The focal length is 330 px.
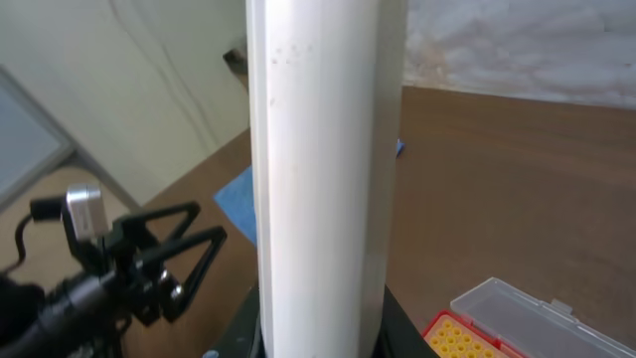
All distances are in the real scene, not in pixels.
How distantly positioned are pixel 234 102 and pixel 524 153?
141.4 centimetres

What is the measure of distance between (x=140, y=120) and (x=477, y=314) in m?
1.437

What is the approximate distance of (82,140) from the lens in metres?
1.254

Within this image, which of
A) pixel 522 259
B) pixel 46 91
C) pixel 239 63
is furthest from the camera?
pixel 239 63

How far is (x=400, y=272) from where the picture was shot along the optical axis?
0.405 meters

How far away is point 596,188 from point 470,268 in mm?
181

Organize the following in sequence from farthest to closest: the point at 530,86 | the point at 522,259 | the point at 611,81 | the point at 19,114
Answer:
the point at 19,114
the point at 530,86
the point at 611,81
the point at 522,259

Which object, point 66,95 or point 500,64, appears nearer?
point 500,64

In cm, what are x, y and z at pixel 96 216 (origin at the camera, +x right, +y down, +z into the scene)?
(-18.6, 3.0, 27.5)

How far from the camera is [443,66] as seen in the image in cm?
64.2

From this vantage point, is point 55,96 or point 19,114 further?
point 55,96

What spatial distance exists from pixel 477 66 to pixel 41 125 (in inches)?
43.97

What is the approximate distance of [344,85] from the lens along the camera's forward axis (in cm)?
4.9

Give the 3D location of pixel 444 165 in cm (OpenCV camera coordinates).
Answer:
(20.3, -2.4, 51.2)

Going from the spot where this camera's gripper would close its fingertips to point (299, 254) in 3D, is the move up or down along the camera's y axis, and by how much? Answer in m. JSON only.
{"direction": "up", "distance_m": 0.022}

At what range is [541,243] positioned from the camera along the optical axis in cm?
36.2

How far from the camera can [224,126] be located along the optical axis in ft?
5.354

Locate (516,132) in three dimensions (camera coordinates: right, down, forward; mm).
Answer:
(311, -75, 502)

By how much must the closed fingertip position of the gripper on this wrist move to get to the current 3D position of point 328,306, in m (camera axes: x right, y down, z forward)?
(0.002, -0.012, -0.040)

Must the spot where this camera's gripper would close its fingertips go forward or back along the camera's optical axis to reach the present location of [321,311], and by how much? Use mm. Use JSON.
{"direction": "back", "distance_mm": 40}

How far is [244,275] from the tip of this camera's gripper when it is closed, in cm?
44.1

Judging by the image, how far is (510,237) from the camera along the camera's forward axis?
0.382 meters

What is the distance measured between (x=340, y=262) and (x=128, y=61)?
1.526 m

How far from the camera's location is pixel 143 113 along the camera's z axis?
1376 mm

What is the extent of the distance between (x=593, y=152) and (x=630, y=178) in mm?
56

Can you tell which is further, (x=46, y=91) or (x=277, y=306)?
(x=46, y=91)

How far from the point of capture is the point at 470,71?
0.603m
